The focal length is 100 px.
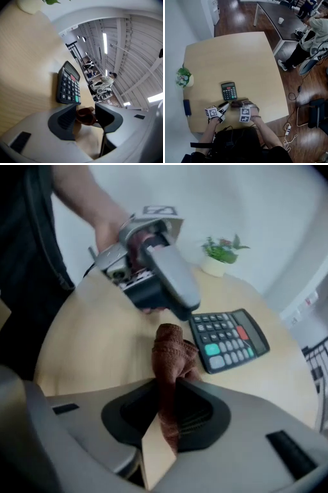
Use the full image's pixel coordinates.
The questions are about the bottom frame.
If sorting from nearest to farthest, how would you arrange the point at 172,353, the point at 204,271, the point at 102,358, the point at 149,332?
the point at 172,353 → the point at 102,358 → the point at 149,332 → the point at 204,271

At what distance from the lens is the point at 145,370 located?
12.0cm

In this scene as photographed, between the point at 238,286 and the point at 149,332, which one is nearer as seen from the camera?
the point at 149,332

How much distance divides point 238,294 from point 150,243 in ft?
1.454

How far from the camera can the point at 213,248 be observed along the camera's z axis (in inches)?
12.56

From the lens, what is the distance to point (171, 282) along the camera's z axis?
81 mm

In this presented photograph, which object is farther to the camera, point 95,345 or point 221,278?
point 221,278

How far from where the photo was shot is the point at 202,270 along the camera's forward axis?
1.343ft

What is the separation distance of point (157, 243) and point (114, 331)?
133 mm

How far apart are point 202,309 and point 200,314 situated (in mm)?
53

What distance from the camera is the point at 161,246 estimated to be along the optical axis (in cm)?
7.8

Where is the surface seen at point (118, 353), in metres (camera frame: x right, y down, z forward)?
(-0.063, 0.034, 0.127)

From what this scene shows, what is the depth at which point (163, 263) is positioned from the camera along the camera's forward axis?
0.079m

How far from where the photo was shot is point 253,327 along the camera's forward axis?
0.523 feet

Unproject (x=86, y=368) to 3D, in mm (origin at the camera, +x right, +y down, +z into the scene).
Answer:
(-104, 52, 105)

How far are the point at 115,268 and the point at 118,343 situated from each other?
0.325 ft

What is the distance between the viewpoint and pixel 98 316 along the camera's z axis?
158mm
